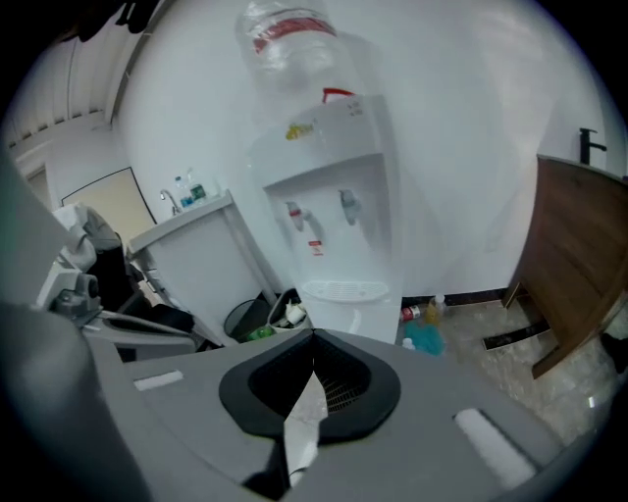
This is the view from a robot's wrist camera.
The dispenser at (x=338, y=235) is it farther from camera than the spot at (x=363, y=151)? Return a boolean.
True
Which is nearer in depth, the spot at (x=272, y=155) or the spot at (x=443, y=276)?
The spot at (x=272, y=155)
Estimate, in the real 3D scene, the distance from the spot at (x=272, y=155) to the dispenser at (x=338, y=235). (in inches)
Approximately 8.4 inches
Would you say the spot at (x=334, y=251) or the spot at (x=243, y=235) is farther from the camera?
The spot at (x=243, y=235)
